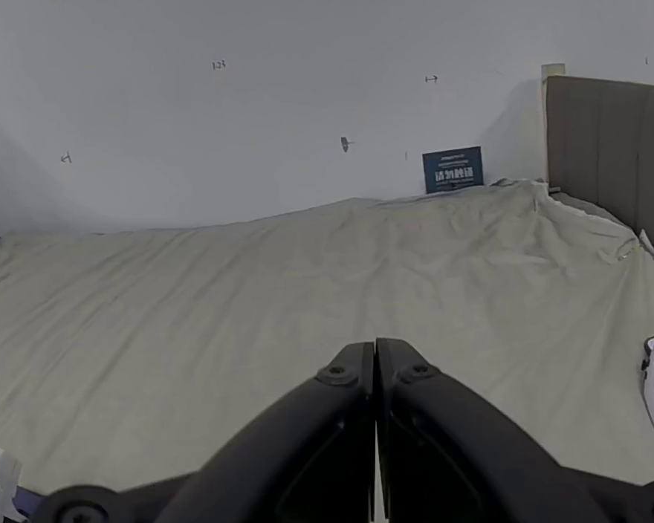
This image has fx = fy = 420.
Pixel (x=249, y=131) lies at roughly 1203mm from the camera.
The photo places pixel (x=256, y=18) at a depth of 1054mm.
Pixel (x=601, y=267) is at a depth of 611mm.
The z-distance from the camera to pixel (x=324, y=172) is 1238mm.
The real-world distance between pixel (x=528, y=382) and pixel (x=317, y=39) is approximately 1017mm.
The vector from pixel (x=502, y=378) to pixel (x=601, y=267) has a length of 298mm.
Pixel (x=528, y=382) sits 470mm from the camera.
